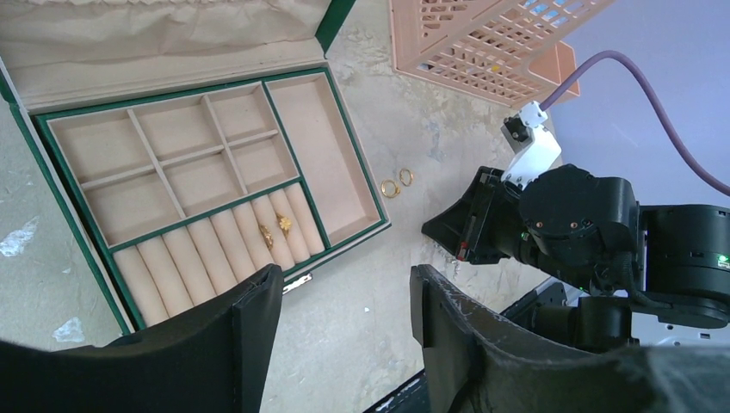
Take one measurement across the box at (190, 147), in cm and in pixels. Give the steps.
True span ~ 22.5 cm
Opposite edges: (43, 172), (350, 120)
Span in the image = sqrt((350 - 43)**2 + (172 - 120)**2) = 311 px
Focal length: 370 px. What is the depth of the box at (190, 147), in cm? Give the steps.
Distance = focal length * true span / span in the image = 370 * 22.5 / 311 = 26.8 cm
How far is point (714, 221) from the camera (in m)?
0.253
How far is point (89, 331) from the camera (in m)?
0.259
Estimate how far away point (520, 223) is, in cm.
34.3
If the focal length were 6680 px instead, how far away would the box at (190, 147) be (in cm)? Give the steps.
Distance = focal length * true span / span in the image = 6680 * 22.5 / 311 = 483.3 cm
